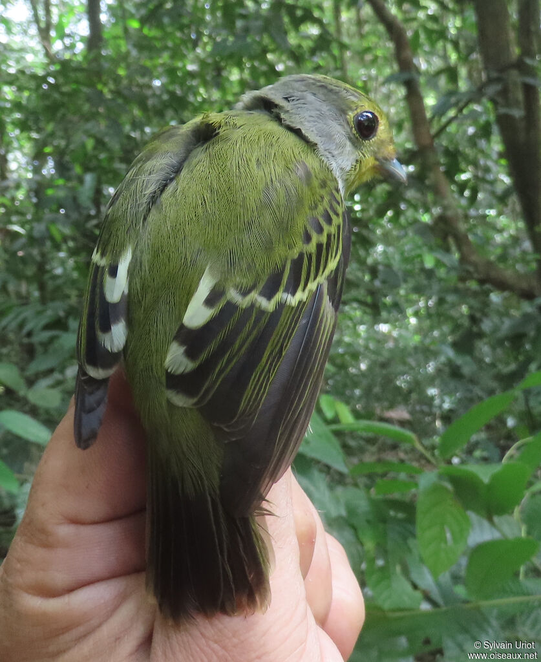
How much farther the spot at pixel (349, 521) is than the spot at pixel (249, 452) from the camera: 1.3 inches.
The bird is at a depth of 5.6 inches.
Of the spot at pixel (246, 394) and the spot at pixel (357, 555), the more distant from the viewpoint is the spot at pixel (357, 555).
